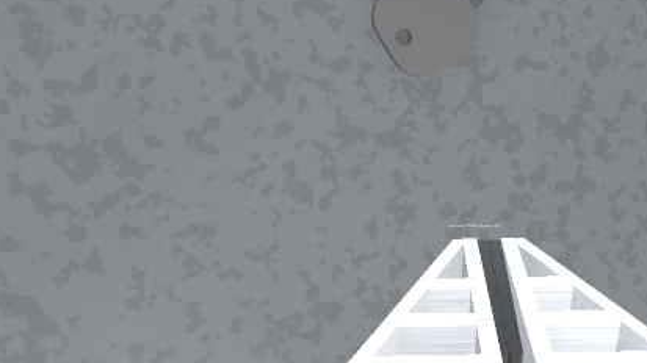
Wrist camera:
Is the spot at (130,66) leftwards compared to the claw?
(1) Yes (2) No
(1) Yes
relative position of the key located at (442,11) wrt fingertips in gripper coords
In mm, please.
Left 2 millimetres, up 5 millimetres, forward 85 millimetres.
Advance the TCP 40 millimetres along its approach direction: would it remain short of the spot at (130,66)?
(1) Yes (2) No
(1) Yes
